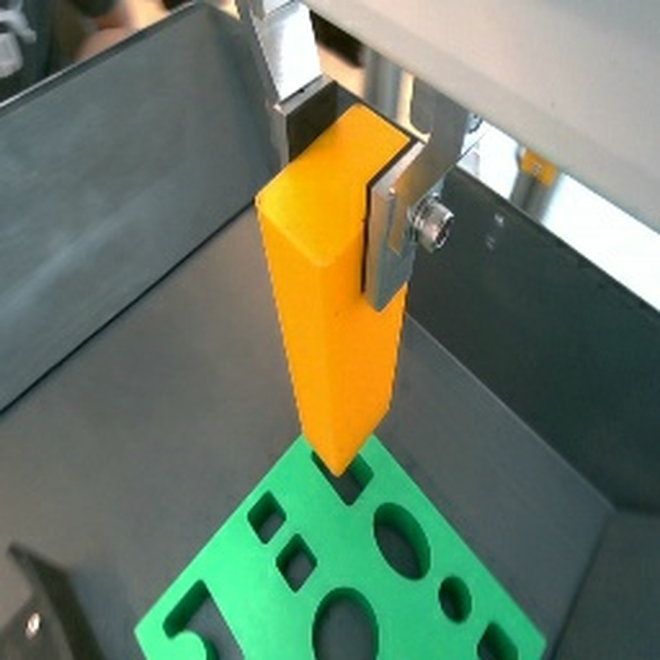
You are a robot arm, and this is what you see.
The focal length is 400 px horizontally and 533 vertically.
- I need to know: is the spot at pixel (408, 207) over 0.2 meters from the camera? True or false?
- False.
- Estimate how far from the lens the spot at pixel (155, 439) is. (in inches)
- The spot at pixel (155, 439) sits about 17.3 inches away.
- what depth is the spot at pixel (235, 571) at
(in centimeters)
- Its depth is about 33.5 centimeters.
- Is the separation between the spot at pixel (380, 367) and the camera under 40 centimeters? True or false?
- True.
